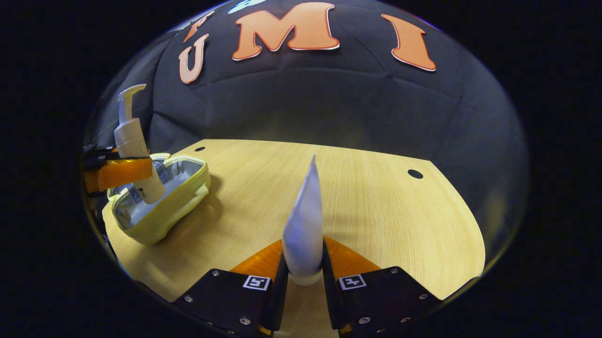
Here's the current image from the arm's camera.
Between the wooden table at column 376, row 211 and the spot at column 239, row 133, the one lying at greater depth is the spot at column 239, row 133.
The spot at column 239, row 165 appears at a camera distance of 42 cm.
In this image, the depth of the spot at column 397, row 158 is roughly 45 cm.
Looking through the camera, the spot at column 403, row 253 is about 17 cm away.
